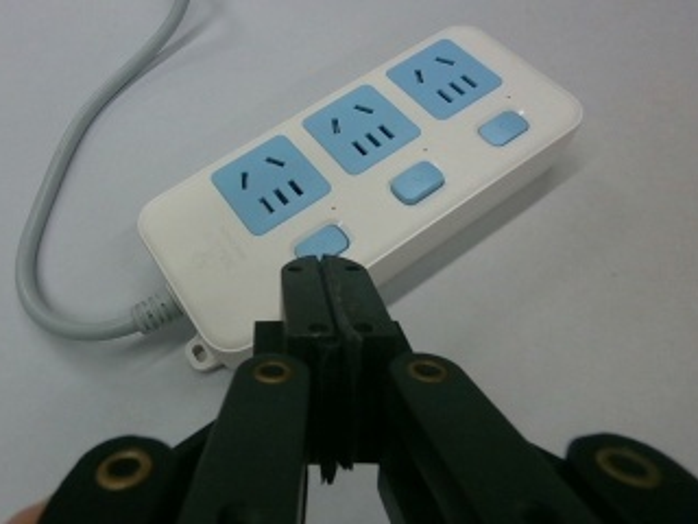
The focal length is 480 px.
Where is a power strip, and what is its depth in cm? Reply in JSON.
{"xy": [395, 160], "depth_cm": 17.6}
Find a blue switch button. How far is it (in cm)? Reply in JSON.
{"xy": [328, 243], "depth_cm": 16.4}
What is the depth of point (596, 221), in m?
0.191
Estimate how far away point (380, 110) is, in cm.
18.6
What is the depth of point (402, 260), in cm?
17.4
